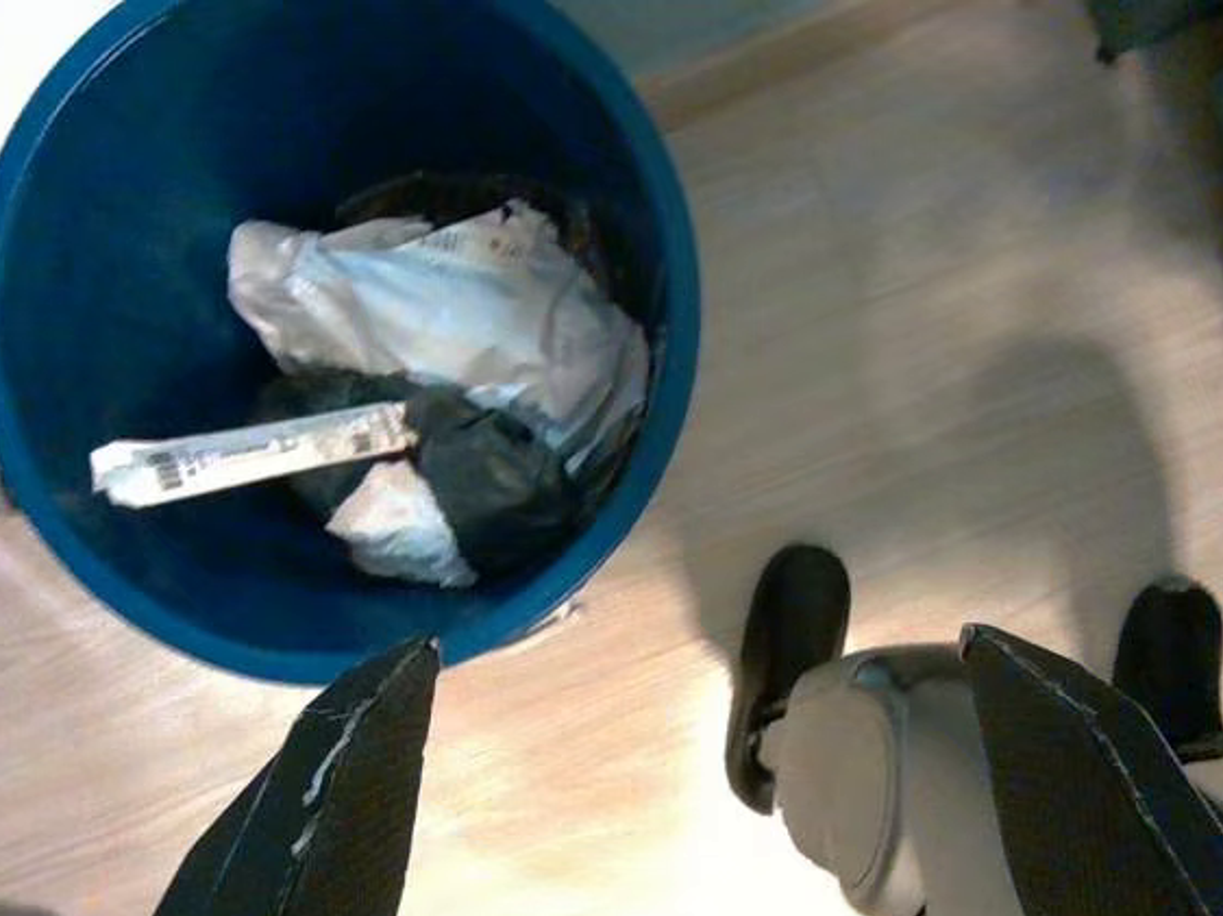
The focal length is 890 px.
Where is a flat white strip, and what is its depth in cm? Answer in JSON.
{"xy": [251, 453], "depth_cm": 40.0}
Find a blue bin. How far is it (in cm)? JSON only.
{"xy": [153, 590], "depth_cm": 36.0}
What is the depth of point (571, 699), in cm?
61.2
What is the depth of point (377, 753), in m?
0.09
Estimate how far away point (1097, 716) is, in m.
0.08
